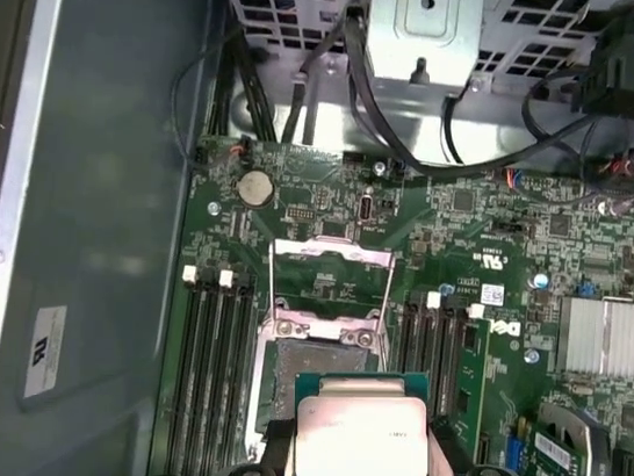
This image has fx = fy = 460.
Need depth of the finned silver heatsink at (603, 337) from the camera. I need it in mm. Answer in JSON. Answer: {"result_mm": 247}
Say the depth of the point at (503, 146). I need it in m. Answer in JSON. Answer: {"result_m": 0.287}
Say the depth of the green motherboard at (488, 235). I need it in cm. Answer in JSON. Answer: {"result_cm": 26.8}
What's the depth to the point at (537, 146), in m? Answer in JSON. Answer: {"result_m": 0.256}
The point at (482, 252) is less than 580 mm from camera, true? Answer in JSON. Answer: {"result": true}
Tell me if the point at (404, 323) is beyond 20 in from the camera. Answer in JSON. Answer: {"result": false}
